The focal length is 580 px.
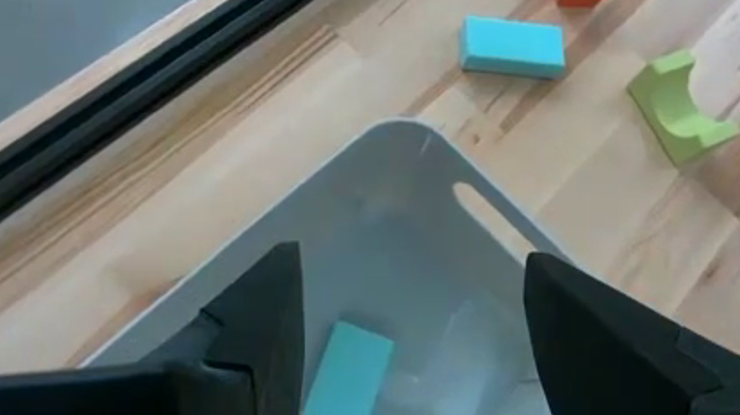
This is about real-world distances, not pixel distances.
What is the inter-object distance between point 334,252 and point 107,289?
0.360ft

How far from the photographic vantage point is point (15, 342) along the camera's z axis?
0.889ft

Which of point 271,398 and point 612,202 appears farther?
point 612,202

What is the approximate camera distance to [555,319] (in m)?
0.089

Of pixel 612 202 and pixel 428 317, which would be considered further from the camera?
pixel 612 202

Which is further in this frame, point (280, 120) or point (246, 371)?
point (280, 120)

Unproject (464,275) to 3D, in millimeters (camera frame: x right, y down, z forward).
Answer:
(49, 35, 301)

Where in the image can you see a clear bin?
(443, 212)

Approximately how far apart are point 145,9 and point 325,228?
1.212m

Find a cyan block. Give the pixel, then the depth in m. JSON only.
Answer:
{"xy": [339, 394], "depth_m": 0.265}

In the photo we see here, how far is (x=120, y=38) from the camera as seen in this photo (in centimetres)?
127.5

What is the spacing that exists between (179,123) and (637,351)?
287 millimetres

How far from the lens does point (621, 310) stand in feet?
0.253

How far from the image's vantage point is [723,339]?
0.312 meters

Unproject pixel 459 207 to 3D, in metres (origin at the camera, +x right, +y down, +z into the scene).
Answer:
(0.041, 0.000, 0.266)

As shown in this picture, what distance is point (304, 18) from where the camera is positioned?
13.49 inches

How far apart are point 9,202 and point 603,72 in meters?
0.342

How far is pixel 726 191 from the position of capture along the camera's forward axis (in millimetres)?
342

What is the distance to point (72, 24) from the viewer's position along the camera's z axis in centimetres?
127.7
